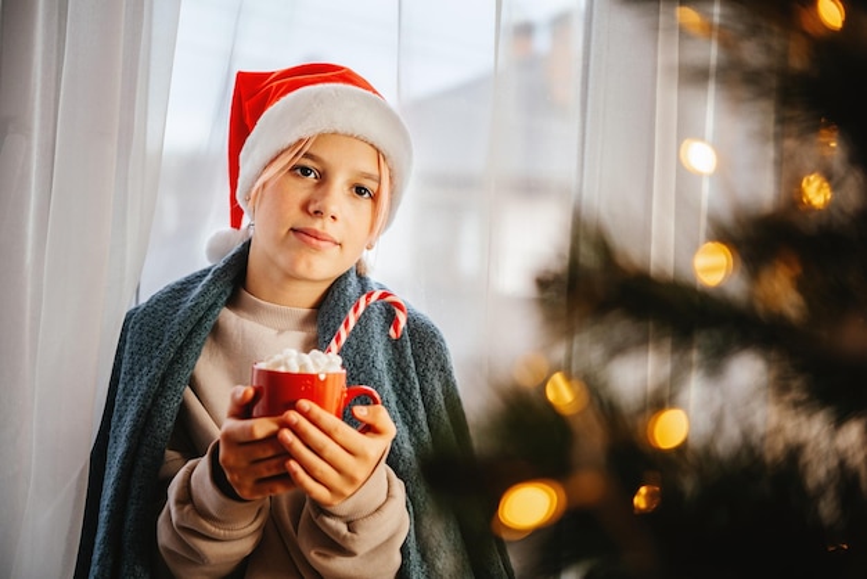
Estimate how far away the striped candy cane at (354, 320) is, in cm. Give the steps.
Opposite edges: (330, 340), (407, 321)
Actual size ≈ 10.7 cm
Apparent size = √((407 - 330)² + (340 - 321)²) = 79 px
Focal length ≈ 810 px
Distance = focal length × actual size / apparent size = 810 × 10.7 / 79 = 109.7 cm
